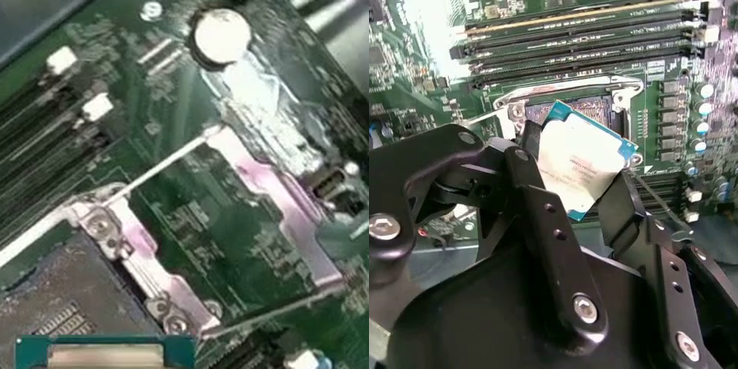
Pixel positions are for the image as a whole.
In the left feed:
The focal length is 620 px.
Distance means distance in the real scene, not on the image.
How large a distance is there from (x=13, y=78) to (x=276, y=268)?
12.1cm

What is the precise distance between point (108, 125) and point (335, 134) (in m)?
0.09

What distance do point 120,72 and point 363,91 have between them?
0.10 m

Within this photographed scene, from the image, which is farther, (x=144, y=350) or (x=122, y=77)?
(x=122, y=77)

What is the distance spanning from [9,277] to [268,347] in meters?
0.10

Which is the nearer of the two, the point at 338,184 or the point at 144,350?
the point at 144,350

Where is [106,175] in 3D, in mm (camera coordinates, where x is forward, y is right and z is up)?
(229, -29, 4)

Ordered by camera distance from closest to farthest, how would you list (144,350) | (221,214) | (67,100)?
(144,350) < (67,100) < (221,214)

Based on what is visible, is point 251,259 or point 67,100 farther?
point 251,259

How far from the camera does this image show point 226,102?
23.8 centimetres

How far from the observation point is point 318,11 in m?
0.26

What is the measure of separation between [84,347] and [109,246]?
0.07 meters

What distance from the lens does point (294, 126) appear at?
243mm

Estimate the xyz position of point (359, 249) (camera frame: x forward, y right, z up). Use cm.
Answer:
(24.8, 6.4, -2.4)

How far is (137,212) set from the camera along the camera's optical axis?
23.1 centimetres

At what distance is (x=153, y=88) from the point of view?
0.23m

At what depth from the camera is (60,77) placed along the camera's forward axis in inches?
8.49

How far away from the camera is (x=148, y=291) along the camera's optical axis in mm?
224

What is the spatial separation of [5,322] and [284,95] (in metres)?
0.13

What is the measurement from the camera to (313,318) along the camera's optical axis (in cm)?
24.4

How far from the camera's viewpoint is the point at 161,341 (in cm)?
15.7

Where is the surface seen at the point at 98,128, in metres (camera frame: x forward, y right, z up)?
(0.225, -0.032, 0.021)

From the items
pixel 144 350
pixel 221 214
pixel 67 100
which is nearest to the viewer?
pixel 144 350
